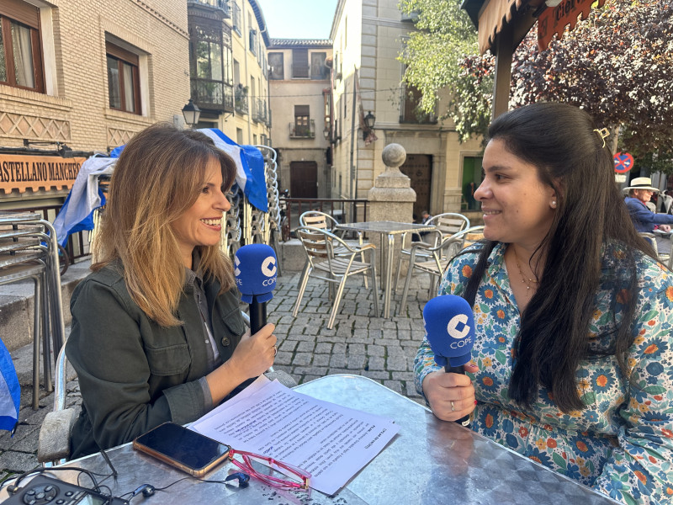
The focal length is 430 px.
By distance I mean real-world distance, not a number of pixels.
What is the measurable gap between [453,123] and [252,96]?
46.2ft

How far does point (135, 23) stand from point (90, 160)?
8835 millimetres

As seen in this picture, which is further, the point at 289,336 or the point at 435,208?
the point at 435,208

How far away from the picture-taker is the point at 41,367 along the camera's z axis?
3.46 meters

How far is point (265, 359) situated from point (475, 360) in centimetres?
71

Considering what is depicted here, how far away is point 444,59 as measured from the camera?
1444cm

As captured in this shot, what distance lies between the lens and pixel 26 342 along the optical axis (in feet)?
12.7

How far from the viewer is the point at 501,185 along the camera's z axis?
140cm

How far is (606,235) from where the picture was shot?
1.37 metres

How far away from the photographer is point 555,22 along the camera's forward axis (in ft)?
9.78

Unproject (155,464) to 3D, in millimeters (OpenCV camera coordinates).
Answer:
(-420, 490, 1004)

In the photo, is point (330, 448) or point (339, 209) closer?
point (330, 448)

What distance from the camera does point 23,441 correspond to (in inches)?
103

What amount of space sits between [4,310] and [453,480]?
13.1 ft

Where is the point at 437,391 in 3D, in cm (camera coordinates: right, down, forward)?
(28, 39, 120)

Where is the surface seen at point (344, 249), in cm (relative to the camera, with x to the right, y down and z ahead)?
(10, -4, 568)

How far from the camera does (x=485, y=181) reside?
146 cm

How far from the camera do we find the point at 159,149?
1431 mm

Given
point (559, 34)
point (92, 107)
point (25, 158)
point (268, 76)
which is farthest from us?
point (268, 76)

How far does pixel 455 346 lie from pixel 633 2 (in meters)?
10.9

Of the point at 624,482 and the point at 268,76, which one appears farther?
the point at 268,76

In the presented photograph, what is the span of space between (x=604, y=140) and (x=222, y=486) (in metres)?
1.52

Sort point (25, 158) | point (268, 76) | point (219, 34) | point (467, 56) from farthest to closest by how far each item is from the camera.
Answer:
point (268, 76), point (219, 34), point (467, 56), point (25, 158)
